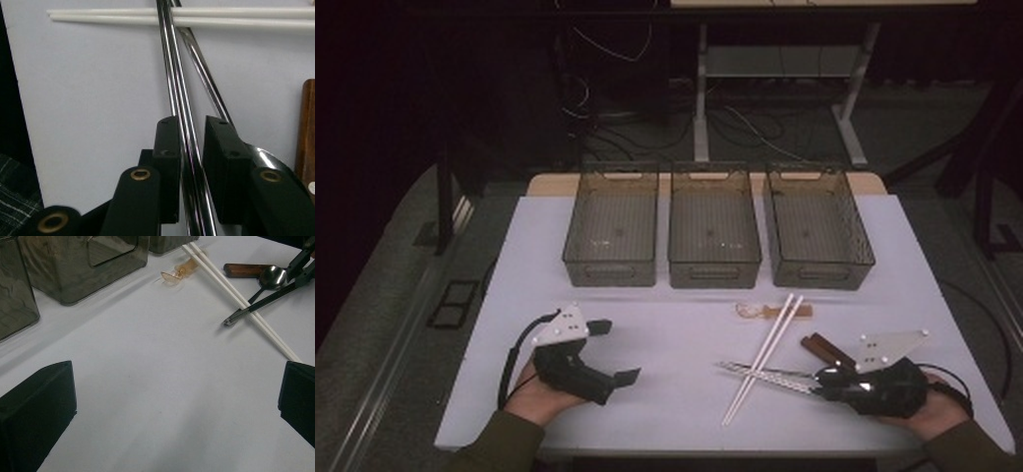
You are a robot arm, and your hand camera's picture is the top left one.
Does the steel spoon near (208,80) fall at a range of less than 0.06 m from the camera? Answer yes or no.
no
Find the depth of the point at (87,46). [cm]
about 16.8 cm
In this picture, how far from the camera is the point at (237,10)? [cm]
about 15.4 cm
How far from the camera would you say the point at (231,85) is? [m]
about 0.146 m
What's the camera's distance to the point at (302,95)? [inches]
about 5.2 in
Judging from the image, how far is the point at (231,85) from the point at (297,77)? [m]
about 0.040 m
